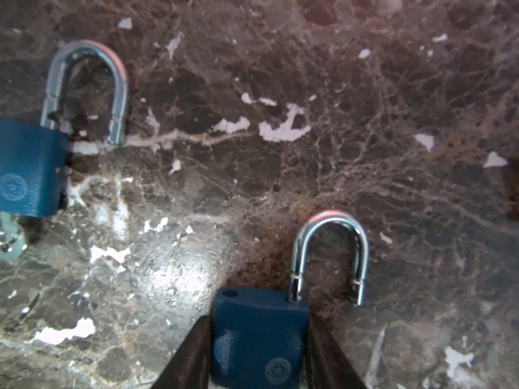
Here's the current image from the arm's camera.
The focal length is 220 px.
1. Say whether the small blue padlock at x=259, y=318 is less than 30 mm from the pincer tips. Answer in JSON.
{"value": true}
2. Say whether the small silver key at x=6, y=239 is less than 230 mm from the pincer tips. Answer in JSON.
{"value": true}
